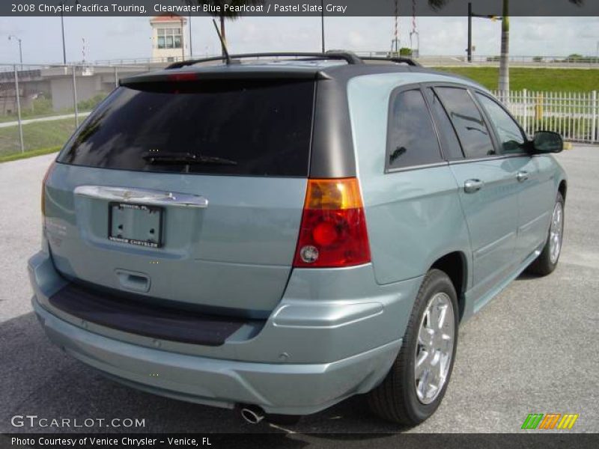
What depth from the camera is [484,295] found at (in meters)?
4.08

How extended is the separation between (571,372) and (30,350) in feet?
11.1

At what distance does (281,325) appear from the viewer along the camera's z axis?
8.55ft

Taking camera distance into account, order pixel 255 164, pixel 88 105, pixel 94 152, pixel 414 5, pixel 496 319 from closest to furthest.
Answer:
pixel 255 164
pixel 94 152
pixel 496 319
pixel 88 105
pixel 414 5

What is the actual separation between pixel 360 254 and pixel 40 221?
6.50m

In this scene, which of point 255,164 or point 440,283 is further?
point 440,283

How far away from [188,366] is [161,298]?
0.36 m

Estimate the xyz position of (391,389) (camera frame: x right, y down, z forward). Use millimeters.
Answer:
(433, 774, 3059)

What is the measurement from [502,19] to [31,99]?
15.6m

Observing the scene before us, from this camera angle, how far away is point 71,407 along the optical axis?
349cm

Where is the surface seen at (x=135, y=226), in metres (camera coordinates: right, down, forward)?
(-0.73, 0.01, 2.90)

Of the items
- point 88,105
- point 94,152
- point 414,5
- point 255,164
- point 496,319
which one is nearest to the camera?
point 255,164

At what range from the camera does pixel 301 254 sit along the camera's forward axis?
2.64 metres

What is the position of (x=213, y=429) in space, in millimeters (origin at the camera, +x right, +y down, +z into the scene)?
(-432, 1032, 3289)

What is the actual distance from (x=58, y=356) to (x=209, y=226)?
6.48ft

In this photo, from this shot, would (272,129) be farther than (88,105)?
No

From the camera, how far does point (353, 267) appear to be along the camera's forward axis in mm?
2682

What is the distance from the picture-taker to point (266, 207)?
2660 mm

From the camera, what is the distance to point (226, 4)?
28750mm

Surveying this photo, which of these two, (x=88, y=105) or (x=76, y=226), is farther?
(x=88, y=105)

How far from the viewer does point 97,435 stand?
3.21 metres

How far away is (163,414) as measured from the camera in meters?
3.45

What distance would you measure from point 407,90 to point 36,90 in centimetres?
1982
